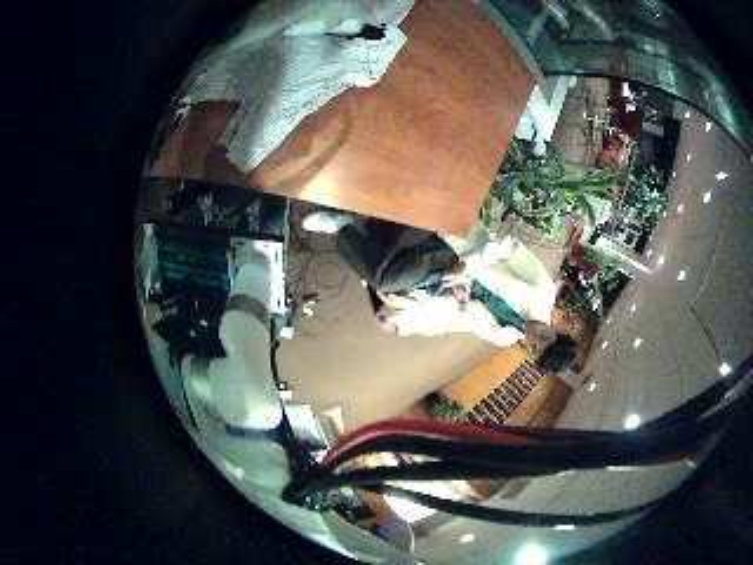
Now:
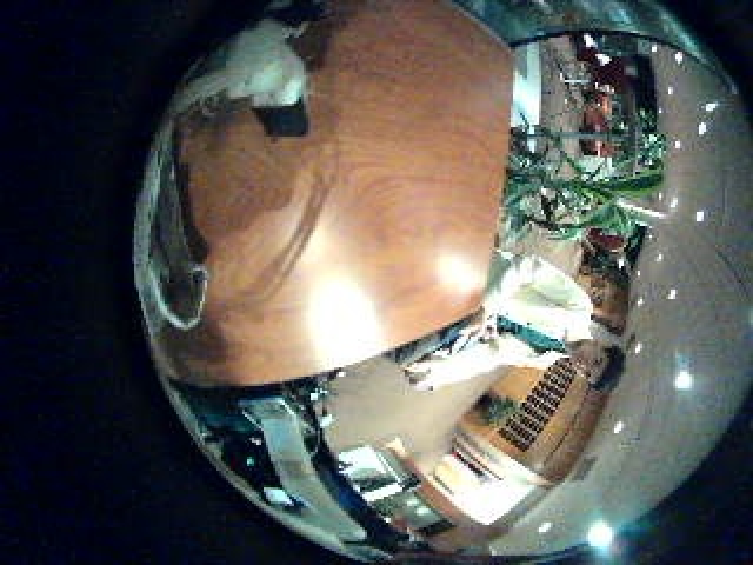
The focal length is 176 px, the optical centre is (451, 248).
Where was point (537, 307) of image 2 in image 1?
[508, 278]
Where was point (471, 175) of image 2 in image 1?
[488, 137]
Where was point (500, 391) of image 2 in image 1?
[449, 393]
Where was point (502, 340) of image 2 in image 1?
[472, 304]
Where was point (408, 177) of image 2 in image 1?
[456, 119]
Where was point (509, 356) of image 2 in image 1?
[475, 321]
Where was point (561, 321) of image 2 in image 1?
[524, 295]
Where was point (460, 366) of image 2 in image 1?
[430, 314]
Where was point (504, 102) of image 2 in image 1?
[520, 106]
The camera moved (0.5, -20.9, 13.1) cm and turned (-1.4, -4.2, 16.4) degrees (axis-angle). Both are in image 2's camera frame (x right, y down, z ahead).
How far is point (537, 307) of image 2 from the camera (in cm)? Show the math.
Match in image 1: (508, 278)
Lens distortion: too large to triangulate
Estimated depth ≈ 64.6 cm
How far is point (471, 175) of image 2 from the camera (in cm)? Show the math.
Match in image 1: (488, 137)
Lens distortion: too large to triangulate
Estimated depth ≈ 27.8 cm
